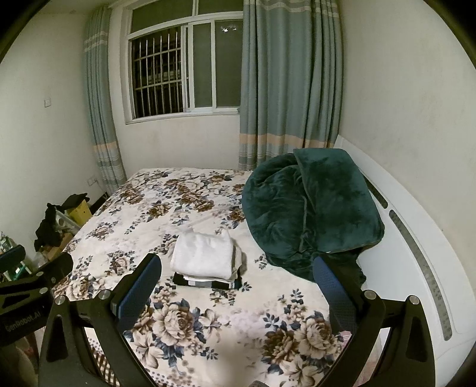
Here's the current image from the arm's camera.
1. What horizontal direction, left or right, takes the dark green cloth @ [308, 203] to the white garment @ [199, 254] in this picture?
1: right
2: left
2
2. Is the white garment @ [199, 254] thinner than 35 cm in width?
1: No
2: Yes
2
